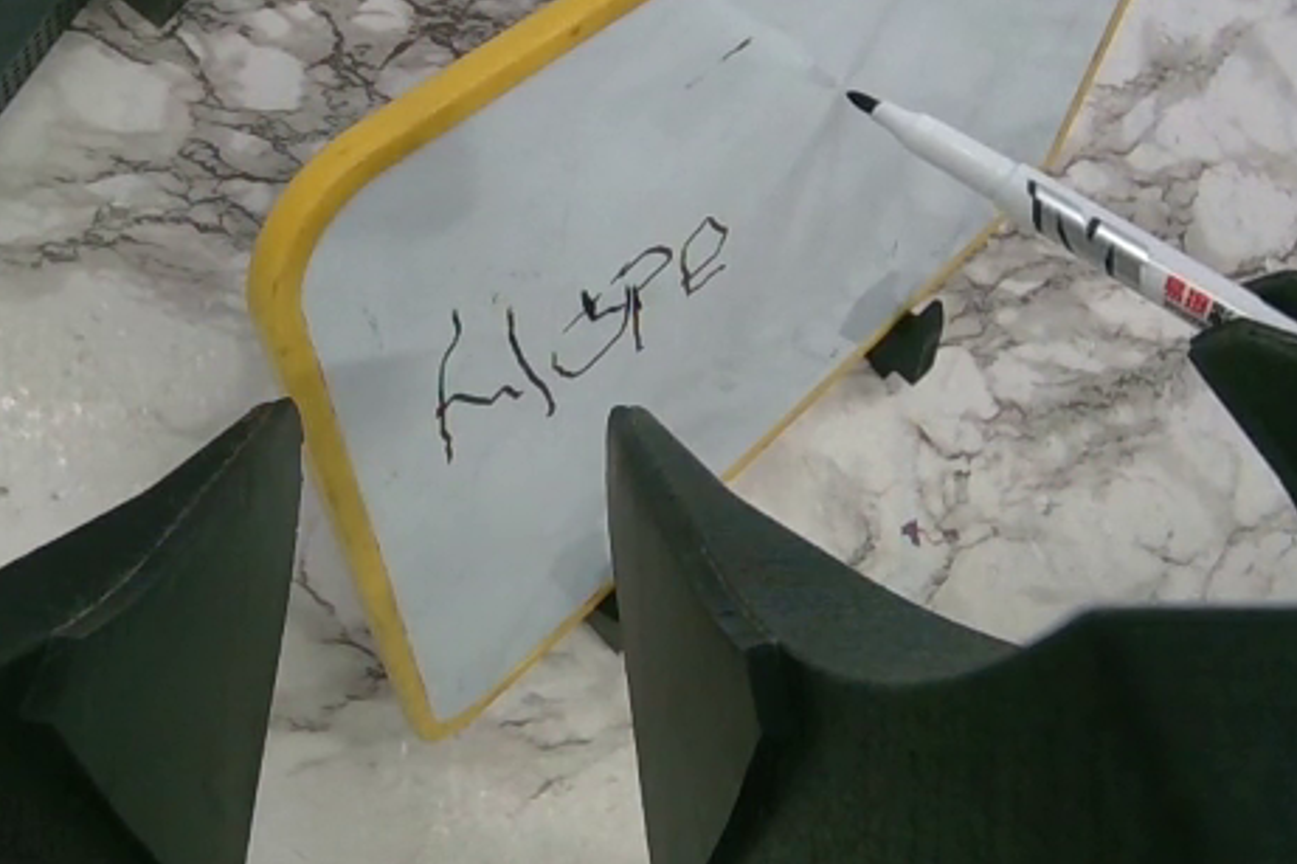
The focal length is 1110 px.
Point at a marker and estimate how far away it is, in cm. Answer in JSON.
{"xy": [1028, 195], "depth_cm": 20.8}
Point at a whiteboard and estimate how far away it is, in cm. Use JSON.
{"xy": [640, 206], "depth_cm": 19.6}
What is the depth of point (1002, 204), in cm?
21.4
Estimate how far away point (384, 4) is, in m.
0.35
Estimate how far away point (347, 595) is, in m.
0.31
